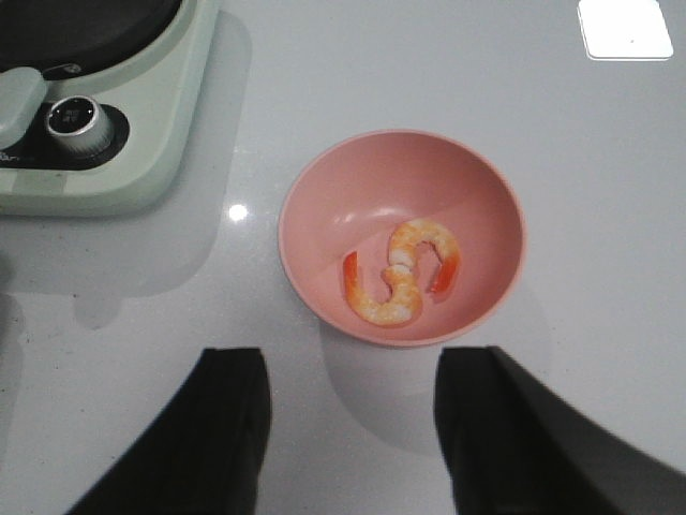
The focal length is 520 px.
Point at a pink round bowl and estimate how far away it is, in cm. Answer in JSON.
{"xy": [322, 182], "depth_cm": 30.6}
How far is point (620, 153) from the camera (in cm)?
36.9
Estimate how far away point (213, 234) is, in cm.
35.9
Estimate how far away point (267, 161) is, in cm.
38.7
